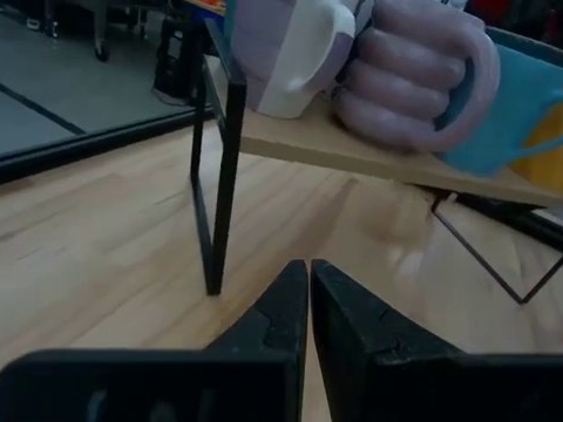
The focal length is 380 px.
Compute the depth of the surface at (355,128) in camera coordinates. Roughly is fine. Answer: Around 0.30 metres.
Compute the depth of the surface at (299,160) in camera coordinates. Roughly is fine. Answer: Around 0.26 metres.
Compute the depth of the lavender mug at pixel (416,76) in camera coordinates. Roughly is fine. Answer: Around 0.27 metres.
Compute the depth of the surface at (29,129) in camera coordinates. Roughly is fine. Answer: Around 2.00 metres.
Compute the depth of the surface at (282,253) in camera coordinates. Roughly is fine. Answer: Around 0.39 metres.
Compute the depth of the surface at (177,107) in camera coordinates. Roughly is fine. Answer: Around 2.90 metres.
